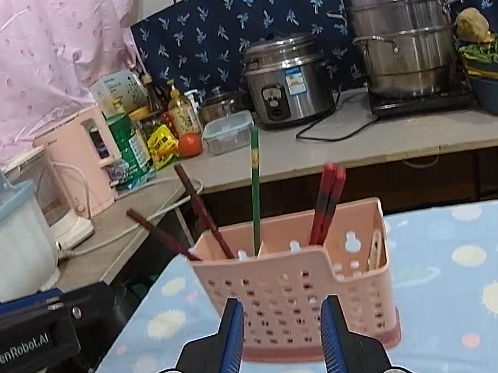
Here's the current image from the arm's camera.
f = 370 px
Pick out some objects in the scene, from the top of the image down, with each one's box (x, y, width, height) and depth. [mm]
- silver rice cooker: [243, 34, 92, 94]; 973 mm
- clear plastic container: [203, 111, 50, 45]; 984 mm
- red tomato: [179, 133, 24, 25]; 1073 mm
- pink utensil holder: [192, 198, 209, 164]; 335 mm

